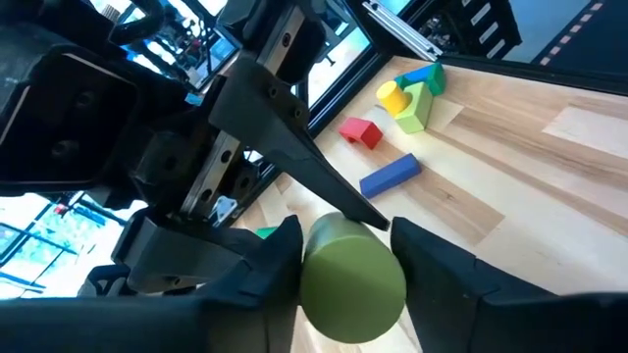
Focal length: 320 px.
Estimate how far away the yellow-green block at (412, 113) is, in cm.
41.7
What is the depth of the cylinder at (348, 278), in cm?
8.7
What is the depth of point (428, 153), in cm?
37.8
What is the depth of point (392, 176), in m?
0.374
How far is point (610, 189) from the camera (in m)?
0.234
